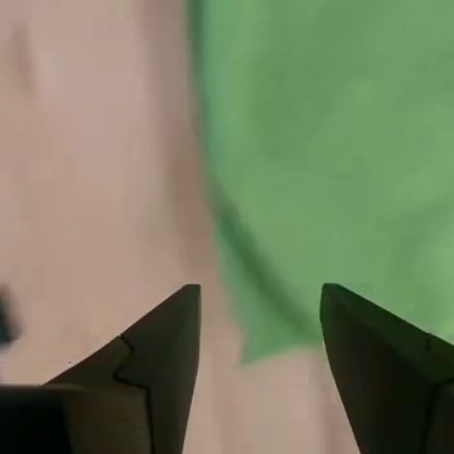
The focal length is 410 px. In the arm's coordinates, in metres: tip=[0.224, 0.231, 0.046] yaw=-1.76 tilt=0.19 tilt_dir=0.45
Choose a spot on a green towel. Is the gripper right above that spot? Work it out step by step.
Green towel: pixel (421, 120)
Going straight down, the gripper lands at: (274, 241)
Error right in the image ≈ 0.055 m
Error up in the image ≈ 0.049 m
Image right, in the arm's axes = (cos(yaw), sin(yaw)) = (cos(-1.76), sin(-1.76)) = (-0.188, -0.982)
Image up, in the arm's axes = (-sin(yaw), cos(yaw)) = (0.982, -0.188)
Move = error right × image right + error up × image up = 0.055 × (-0.188, -0.982) + 0.049 × (0.982, -0.188) = (0.038, -0.063) m
Goal = tip + move = (0.224, 0.231) + (0.038, -0.063) = (0.262, 0.168) m
Length of the move = √(0.038² + (-0.063)²) = 0.074 m
Lined up (within 0.02 m)? 0.074 ≥ 0.02, so no
